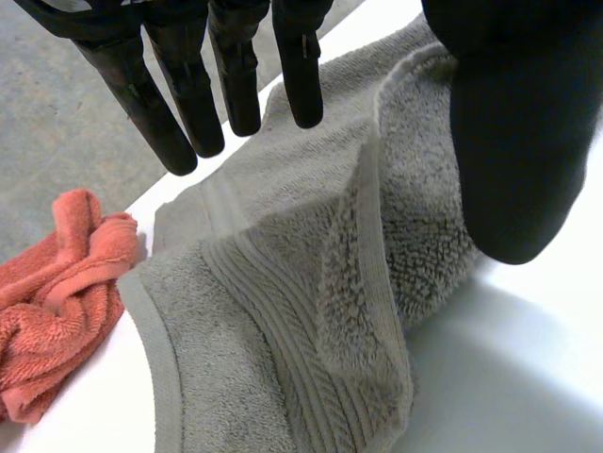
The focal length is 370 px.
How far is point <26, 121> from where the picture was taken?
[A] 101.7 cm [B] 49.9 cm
B
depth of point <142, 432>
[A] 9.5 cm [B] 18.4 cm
B
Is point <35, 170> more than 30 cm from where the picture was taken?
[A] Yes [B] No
A
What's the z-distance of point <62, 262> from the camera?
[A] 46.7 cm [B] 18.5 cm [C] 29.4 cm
C
